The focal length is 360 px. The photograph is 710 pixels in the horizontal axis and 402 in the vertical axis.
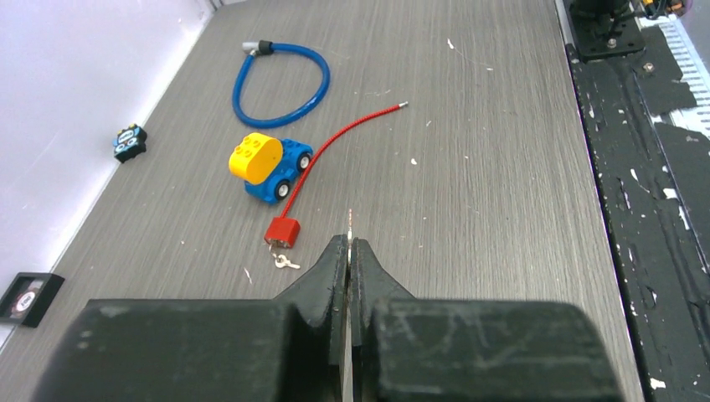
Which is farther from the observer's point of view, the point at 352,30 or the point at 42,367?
the point at 352,30

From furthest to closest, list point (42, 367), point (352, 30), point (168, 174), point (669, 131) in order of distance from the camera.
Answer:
point (352, 30) → point (168, 174) → point (42, 367) → point (669, 131)

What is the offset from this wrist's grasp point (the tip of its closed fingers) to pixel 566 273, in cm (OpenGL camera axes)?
(19.7, -4.7, -18.1)

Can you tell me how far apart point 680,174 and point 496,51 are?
0.28m

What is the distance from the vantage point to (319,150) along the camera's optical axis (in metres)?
0.50

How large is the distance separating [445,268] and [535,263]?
0.08 meters

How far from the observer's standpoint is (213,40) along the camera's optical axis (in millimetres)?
784

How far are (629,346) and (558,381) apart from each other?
34.3 cm

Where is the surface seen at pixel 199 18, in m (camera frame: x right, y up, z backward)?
(-0.366, 0.432, -0.847)

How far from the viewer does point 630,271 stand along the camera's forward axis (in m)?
0.32

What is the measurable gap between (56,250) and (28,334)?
0.13 metres

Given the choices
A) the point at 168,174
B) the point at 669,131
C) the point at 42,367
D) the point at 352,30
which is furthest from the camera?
the point at 352,30

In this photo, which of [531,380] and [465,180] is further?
[465,180]

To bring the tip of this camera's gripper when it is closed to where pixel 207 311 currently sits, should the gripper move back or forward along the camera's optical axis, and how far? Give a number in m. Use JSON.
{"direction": "back", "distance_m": 0.115}

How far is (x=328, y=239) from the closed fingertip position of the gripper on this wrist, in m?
0.27

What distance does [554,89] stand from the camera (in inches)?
17.74

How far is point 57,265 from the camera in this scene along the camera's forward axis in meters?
0.53

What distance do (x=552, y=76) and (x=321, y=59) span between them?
355 mm

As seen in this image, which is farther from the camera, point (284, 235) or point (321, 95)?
point (321, 95)

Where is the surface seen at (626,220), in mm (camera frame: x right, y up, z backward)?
(258, -18, -340)

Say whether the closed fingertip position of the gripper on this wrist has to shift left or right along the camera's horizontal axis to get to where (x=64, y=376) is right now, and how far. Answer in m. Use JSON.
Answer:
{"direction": "left", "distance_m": 0.021}

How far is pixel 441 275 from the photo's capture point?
0.36 meters

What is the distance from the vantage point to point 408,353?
0.03 meters

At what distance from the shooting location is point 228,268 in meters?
0.44

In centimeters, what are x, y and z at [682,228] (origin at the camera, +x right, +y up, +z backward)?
(29.5, -2.4, -32.2)

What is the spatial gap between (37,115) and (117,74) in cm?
16.3

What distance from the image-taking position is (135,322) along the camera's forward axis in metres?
0.03
